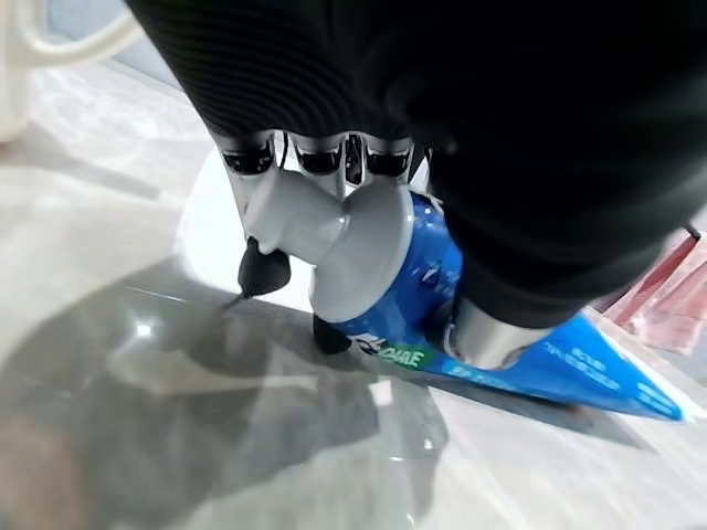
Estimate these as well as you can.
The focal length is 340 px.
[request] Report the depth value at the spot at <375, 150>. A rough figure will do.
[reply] 5 inches
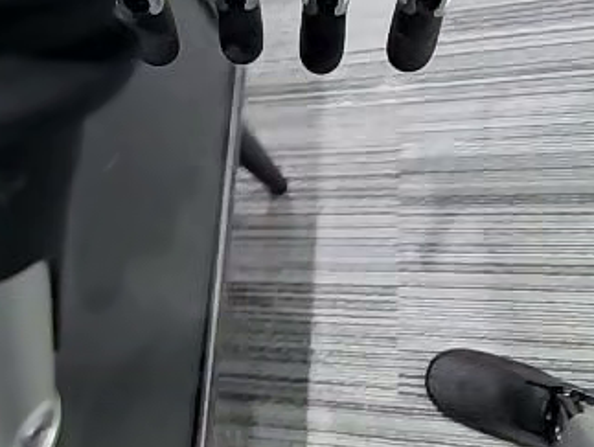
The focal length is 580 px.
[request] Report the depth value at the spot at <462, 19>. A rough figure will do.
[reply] 25 inches
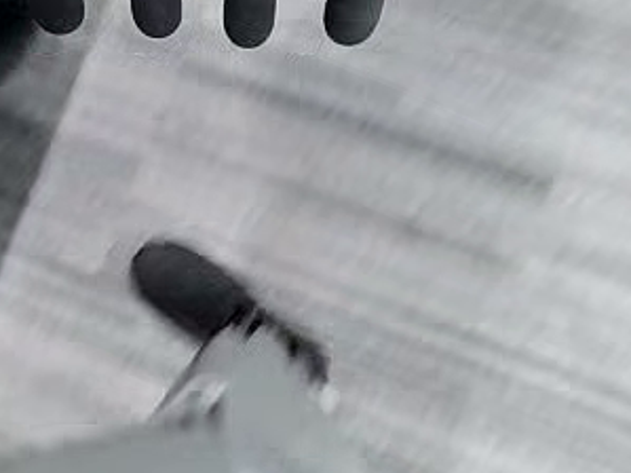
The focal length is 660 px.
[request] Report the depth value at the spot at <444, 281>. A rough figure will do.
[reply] 23 inches
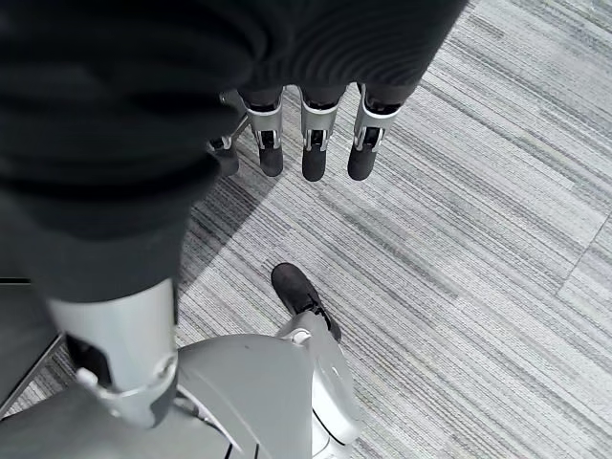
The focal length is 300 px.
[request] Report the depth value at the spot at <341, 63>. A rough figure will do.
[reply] 3 inches
